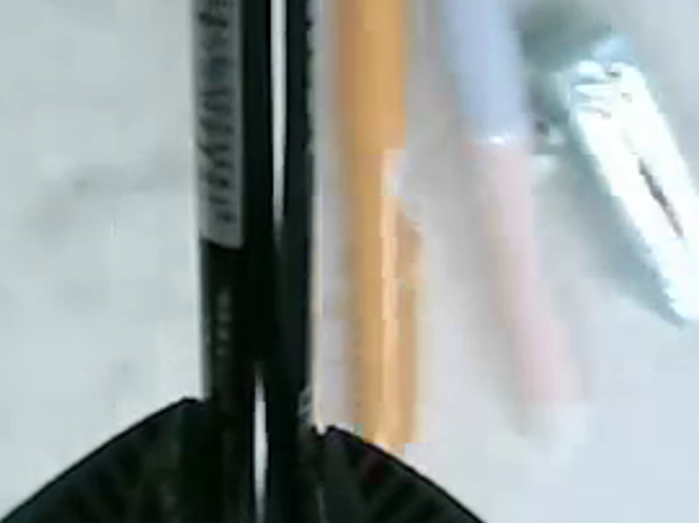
Q: In this picture, how far from the camera is the point at [594, 171]? Use millimeters. A rough figure will do.
A: ~225 millimetres.
Q: The point at [671, 220] to the point at [158, 230], how far? Use millimeters. A rough figure will do.
A: ~101 millimetres.
Q: What's the z-distance of the point at [16, 45] from the camera? Use millimeters. A rough figure will do.
A: ~192 millimetres.
Q: What's the camera's distance to the point at [419, 47]? Use millimeters. A rough figure will do.
A: ~209 millimetres.
Q: Judging from the image, how far is the point at [16, 45] from the point at [419, 47]? Use millimeters. A rough figure will do.
A: ~69 millimetres.
